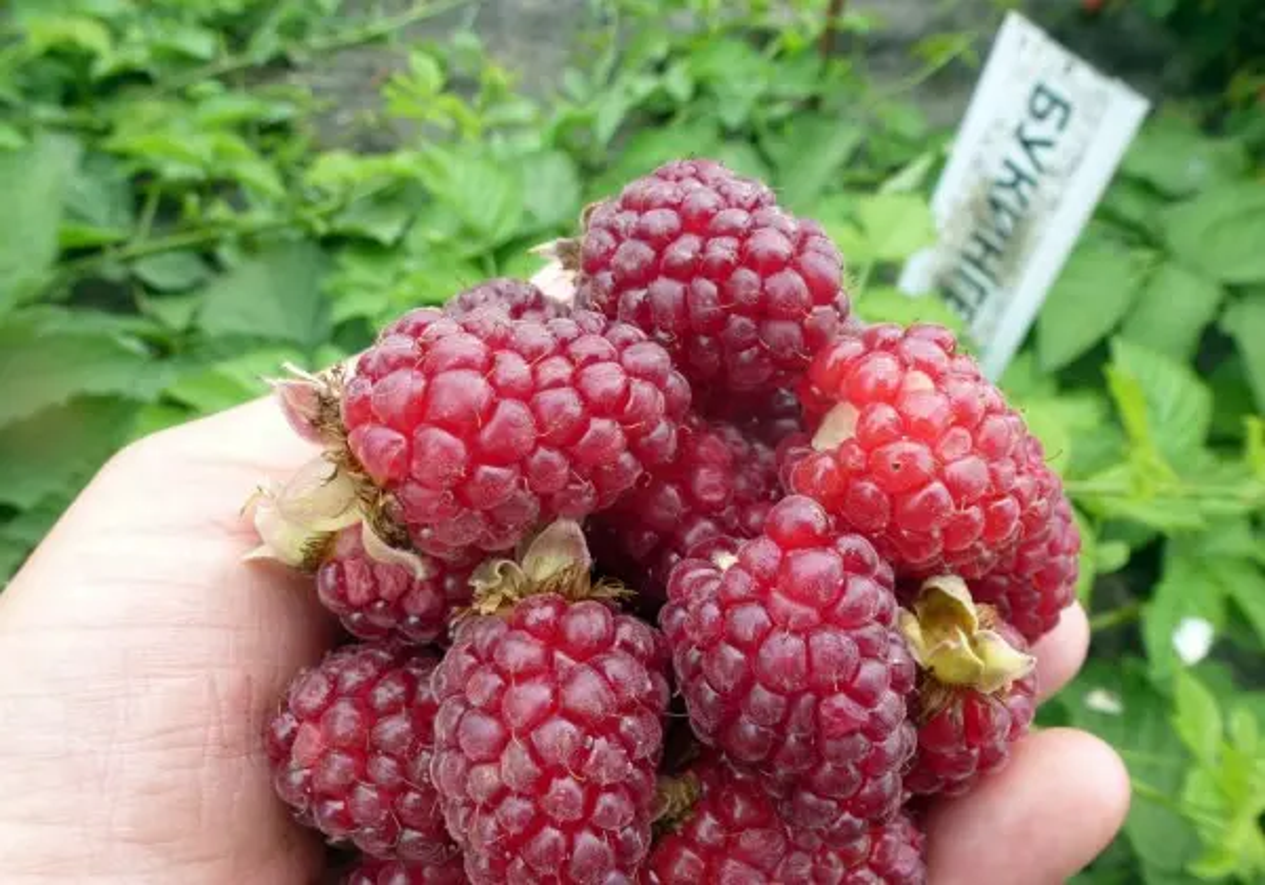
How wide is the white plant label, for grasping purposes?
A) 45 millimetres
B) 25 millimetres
B
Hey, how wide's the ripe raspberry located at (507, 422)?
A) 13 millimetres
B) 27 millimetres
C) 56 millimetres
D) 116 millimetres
B
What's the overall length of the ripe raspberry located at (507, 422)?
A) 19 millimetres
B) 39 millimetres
B
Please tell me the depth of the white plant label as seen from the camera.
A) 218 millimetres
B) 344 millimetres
B
